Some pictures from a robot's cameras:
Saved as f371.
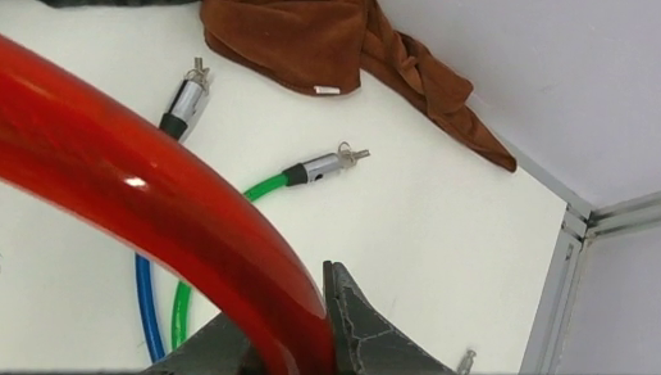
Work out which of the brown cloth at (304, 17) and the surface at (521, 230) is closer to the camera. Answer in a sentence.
Of the brown cloth at (304, 17) and the surface at (521, 230), the shallower in depth is the brown cloth at (304, 17).
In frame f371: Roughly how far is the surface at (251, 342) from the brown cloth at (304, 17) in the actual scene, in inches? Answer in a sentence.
The segment joining the surface at (251, 342) and the brown cloth at (304, 17) has a length of 20.6 inches.
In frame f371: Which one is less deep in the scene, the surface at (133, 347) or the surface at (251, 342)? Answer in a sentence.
Weighing the surface at (133, 347) against the surface at (251, 342) for camera distance, the nearer is the surface at (251, 342).
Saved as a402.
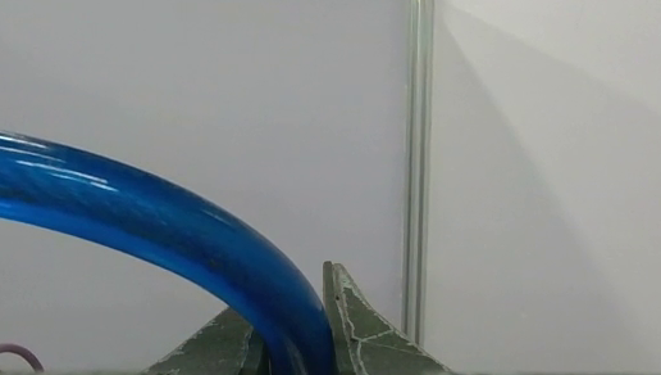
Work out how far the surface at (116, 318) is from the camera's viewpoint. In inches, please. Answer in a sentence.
In this image, the depth of the surface at (116, 318) is roughly 29.4 inches.
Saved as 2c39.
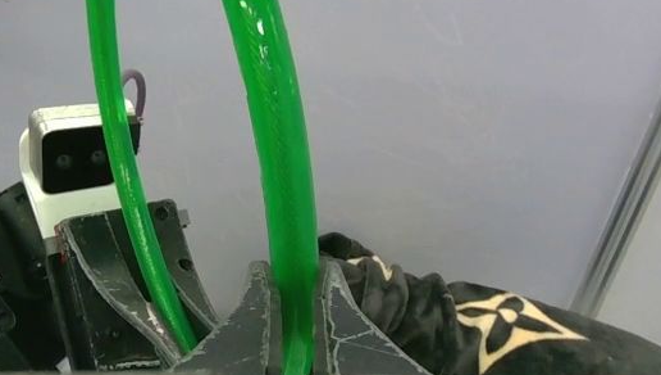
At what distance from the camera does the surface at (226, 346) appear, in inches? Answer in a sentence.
In this image, the depth of the surface at (226, 346) is roughly 3.4 inches.
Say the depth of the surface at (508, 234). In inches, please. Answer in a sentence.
From the lens, the surface at (508, 234) is about 33.3 inches away.
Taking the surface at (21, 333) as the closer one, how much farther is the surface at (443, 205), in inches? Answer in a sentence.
The front-to-back separation from the surface at (21, 333) back to the surface at (443, 205) is 17.5 inches.
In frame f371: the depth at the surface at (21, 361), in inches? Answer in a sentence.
The camera sees the surface at (21, 361) at a depth of 15.9 inches.
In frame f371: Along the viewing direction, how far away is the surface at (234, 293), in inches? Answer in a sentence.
The surface at (234, 293) lies at roughly 3.1 inches from the camera.
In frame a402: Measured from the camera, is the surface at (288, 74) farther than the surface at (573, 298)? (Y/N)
Y
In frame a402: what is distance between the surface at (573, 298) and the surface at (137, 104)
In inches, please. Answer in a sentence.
The direct distance between the surface at (573, 298) and the surface at (137, 104) works out to 24.9 inches.
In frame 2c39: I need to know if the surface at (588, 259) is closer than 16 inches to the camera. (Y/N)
N
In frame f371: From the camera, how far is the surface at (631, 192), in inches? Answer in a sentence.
Along the camera's viewing axis, the surface at (631, 192) is 27.5 inches out.
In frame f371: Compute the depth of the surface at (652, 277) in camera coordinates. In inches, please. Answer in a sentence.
Relative to the camera, the surface at (652, 277) sits at a depth of 25.4 inches.
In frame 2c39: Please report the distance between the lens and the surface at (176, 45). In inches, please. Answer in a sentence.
Measured from the camera, the surface at (176, 45) is 25.3 inches away.
